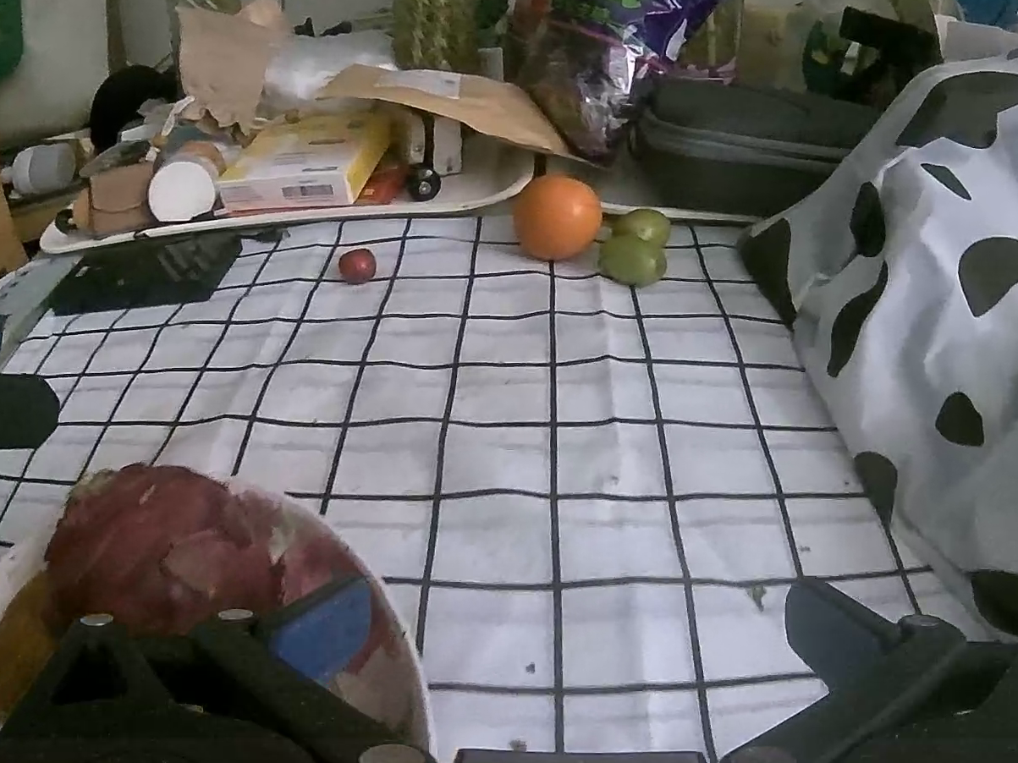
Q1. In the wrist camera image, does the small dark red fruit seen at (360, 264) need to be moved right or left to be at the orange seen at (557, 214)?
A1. right

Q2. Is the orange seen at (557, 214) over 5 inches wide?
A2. no

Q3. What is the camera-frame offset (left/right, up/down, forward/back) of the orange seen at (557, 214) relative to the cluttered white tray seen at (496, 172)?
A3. 1.9 inches to the right; 2.8 inches down; 3.9 inches back

